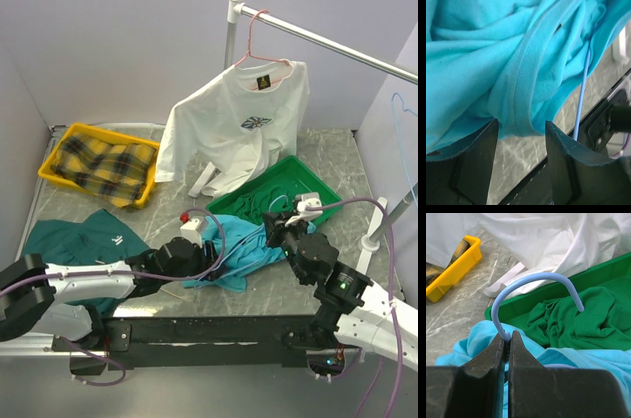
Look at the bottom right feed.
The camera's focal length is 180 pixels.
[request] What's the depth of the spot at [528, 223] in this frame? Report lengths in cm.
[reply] About 37.7 centimeters.
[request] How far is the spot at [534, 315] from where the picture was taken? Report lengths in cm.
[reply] About 39.9 centimeters.
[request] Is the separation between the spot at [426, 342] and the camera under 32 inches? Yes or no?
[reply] Yes.
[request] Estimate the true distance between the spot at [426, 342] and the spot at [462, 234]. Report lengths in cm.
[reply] About 28.0 centimeters.
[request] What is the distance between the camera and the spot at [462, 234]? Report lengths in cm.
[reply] About 34.6 centimeters.
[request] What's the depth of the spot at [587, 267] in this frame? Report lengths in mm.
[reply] About 408 millimeters.
